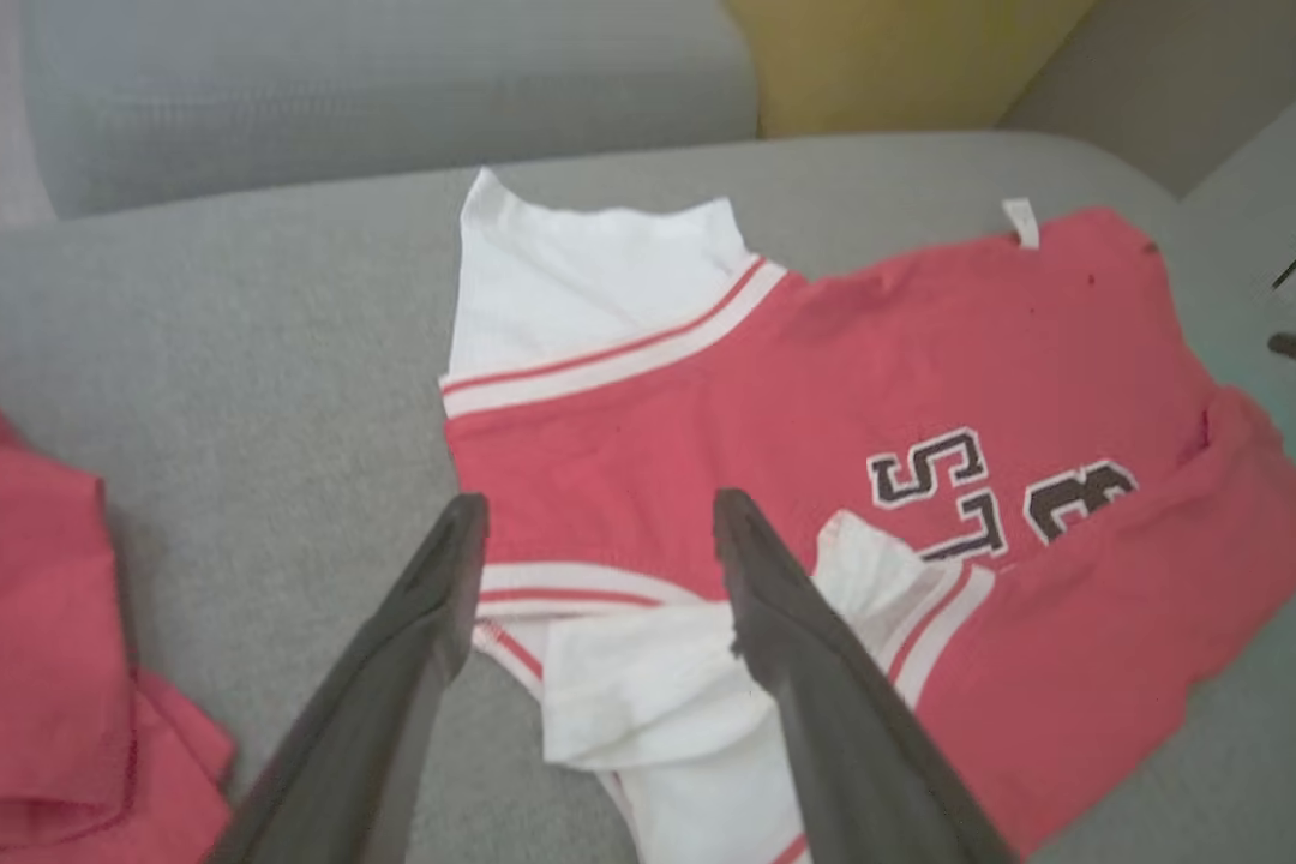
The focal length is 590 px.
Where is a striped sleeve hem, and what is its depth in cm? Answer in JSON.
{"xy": [561, 588], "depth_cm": 17.9}
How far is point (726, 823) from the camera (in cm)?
15.6
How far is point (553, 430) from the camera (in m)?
0.21
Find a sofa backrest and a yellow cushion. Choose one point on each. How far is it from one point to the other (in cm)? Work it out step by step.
Sofa backrest: at (370, 84), depth: about 37.2 cm
Yellow cushion: at (886, 60), depth: about 50.3 cm
Gap across the image: about 41.5 cm
Depth gap = 50.3 - 37.2 = 13.1 cm
Distance = sqrt(gap across the image^2 + depth gap^2) = sqrt(41.5^2 + 13.1^2) = 43.5 cm
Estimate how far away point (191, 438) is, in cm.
18.8
